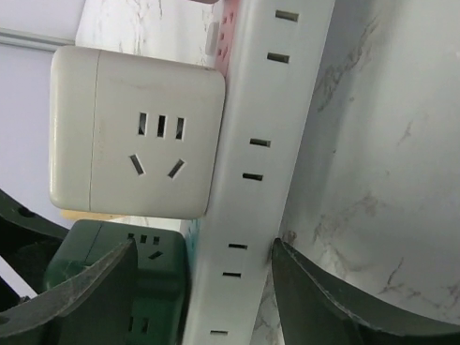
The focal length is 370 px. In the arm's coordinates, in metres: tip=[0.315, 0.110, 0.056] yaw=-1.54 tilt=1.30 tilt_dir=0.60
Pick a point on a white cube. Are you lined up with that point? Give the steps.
White cube: at (137, 119)
Spot straight below the gripper: (204, 249)
Offset right in the image ≈ 0.016 m (measured in the arm's xy plane; from this camera angle, the point appears left of the landing spot)
Offset up in the image ≈ 0.046 m
Image right, in the arm's axes = (cos(yaw), sin(yaw)) = (cos(-1.54), sin(-1.54)) = (0.031, -1.000)
Image up, in the arm's axes = (-sin(yaw), cos(yaw)) = (1.000, 0.031)
Move = offset right * image right + offset up * image up = 0.016 * (0.031, -1.000) + 0.046 * (1.000, 0.031) = (0.046, -0.015) m
Goal = tip + move = (0.315, 0.110) + (0.046, -0.015) = (0.361, 0.095) m
Length of the move = sqrt(0.046^2 + (-0.015)^2) = 0.048 m
Lined up (within 0.02 m)? 0.048 >= 0.02, so no
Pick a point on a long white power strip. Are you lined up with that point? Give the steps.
Long white power strip: at (284, 9)
Spot straight below the gripper: (204, 249)
Offset right in the image ≈ 0.048 m
Offset up in the image ≈ 0.077 m
Image right, in the arm's axes = (cos(yaw), sin(yaw)) = (cos(-1.54), sin(-1.54)) = (0.031, -1.000)
Image up, in the arm's axes = (-sin(yaw), cos(yaw)) = (1.000, 0.031)
Move = offset right * image right + offset up * image up = 0.048 * (0.031, -1.000) + 0.077 * (1.000, 0.031) = (0.078, -0.046) m
Goal = tip + move = (0.315, 0.110) + (0.078, -0.046) = (0.393, 0.064) m
Length of the move = sqrt(0.078^2 + (-0.046)^2) = 0.091 m
Lined up (within 0.02 m)? 0.091 >= 0.02, so no
